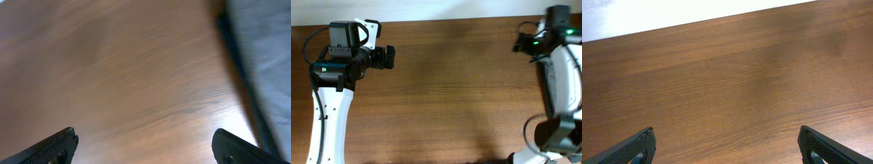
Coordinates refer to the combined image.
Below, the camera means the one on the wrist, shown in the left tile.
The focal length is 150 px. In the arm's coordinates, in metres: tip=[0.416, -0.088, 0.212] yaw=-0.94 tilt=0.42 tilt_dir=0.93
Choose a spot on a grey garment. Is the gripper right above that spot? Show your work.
Grey garment: pixel (268, 50)
Where the gripper would land: (158, 94)
Gap right in the image ≈ 0.198 m
Gap up in the image ≈ 0.086 m
Image right, in the arm's axes = (cos(yaw), sin(yaw)) = (cos(-0.94), sin(-0.94)) = (0.590, -0.808)
Image up, in the arm's axes = (-sin(yaw), cos(yaw)) = (0.808, 0.590)
Move = gap right · image right + gap up · image up = 0.198 · (0.590, -0.808) + 0.086 · (0.808, 0.590) = (0.186, -0.109) m
Target = tip + move = (0.416, -0.088) + (0.186, -0.109) = (0.602, -0.197) m
Length of the move = √(0.186² + (-0.109)²) = 0.216 m
Lined up (within 0.02 m)? 0.216 ≥ 0.02, so no
